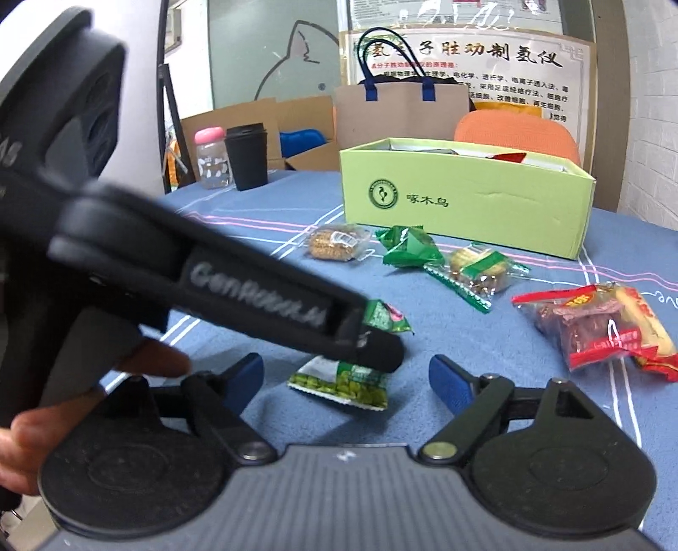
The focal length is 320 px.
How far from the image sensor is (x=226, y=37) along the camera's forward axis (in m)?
1.208

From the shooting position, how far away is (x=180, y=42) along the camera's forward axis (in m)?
1.320

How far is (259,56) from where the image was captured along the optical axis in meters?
1.209

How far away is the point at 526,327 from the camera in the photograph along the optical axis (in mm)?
200

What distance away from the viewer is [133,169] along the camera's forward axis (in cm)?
71.9

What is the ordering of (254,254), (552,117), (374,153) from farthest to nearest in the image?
1. (552,117)
2. (374,153)
3. (254,254)

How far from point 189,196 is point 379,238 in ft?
1.660

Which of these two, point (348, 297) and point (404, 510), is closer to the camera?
point (404, 510)

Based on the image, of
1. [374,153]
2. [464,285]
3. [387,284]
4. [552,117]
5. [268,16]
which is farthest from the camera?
[268,16]

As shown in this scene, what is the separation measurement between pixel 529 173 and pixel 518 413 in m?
0.259

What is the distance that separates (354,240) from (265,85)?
4.674 ft

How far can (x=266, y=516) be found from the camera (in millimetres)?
38

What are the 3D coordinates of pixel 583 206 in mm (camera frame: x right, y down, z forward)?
(232, -76, 243)

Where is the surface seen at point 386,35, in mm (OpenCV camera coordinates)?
(140, -930, 916)

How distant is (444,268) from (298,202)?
0.286 meters

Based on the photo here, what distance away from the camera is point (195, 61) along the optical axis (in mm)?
1355

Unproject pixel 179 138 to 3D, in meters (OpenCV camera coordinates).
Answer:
(-0.480, -0.407, 0.733)

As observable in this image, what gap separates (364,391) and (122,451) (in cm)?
11.4

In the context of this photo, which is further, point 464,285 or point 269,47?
point 269,47

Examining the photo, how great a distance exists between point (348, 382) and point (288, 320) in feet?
0.286

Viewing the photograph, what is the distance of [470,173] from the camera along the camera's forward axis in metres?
0.289

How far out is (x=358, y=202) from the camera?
1.205 feet
